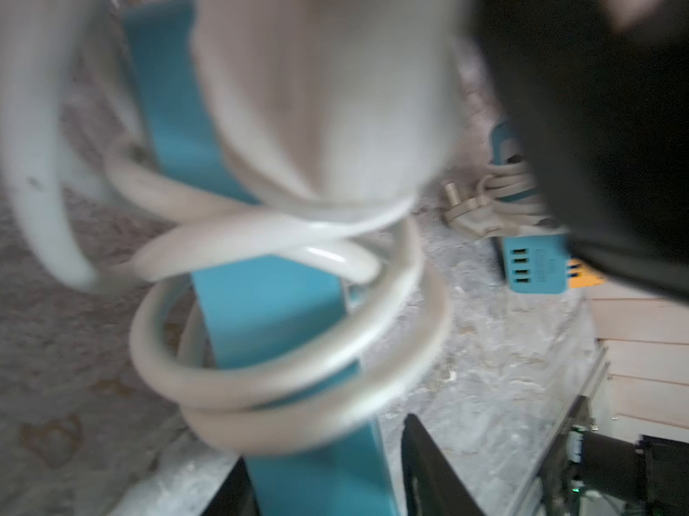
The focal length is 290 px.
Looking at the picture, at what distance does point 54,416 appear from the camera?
86 mm

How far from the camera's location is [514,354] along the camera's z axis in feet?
0.99

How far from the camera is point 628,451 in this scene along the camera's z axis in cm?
33.7

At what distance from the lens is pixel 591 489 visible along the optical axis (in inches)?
13.74

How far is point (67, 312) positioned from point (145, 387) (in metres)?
0.03

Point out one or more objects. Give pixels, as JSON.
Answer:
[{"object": "thick white cord", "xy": [293, 388]}, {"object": "blue power strip", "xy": [264, 320]}]

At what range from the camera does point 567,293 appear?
1.430 feet

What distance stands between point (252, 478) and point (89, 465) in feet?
0.22

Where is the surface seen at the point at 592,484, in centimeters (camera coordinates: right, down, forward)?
(29.6, 25.3, 34.4)

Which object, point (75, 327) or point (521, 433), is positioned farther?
point (521, 433)

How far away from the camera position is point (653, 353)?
1.781ft

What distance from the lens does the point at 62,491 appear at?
0.281 ft

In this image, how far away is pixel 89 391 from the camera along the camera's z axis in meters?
0.09

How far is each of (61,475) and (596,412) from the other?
26.90 inches

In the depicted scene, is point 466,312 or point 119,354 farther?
point 466,312

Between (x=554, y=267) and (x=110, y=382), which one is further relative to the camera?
(x=554, y=267)

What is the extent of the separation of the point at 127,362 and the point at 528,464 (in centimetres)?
37.7

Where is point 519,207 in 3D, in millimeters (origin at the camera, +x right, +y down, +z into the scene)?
(135, -37, 227)
